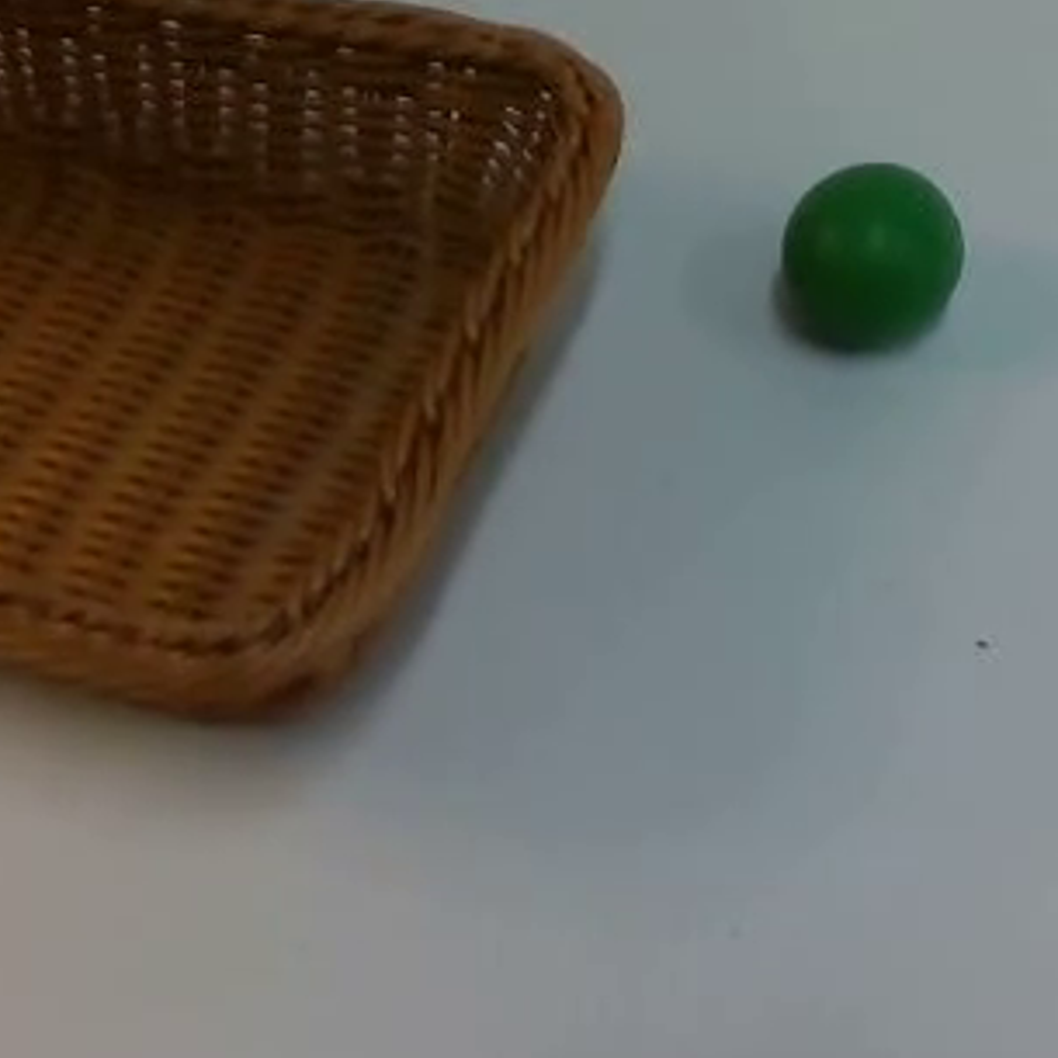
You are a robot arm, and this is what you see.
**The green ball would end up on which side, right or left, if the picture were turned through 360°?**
right

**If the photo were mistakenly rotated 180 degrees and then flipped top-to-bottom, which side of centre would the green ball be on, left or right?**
left

